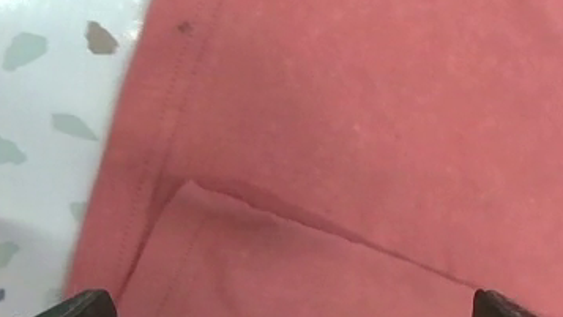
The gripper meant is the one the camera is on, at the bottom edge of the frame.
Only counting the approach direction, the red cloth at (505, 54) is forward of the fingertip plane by 124 millimetres.
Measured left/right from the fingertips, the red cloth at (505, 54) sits 81 millimetres to the right.
